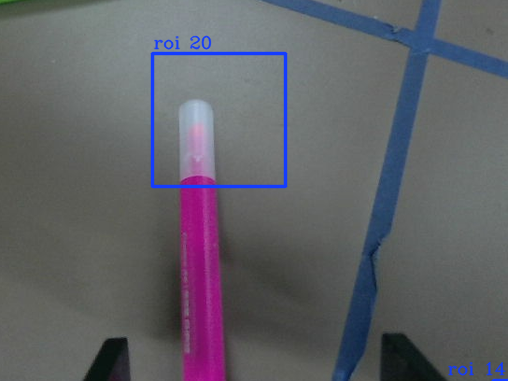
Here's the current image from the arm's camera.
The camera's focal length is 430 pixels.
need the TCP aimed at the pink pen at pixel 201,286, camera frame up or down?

up

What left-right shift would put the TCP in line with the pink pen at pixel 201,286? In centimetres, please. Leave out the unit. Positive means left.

1.9

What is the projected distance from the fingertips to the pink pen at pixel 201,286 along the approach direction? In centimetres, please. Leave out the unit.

1.2

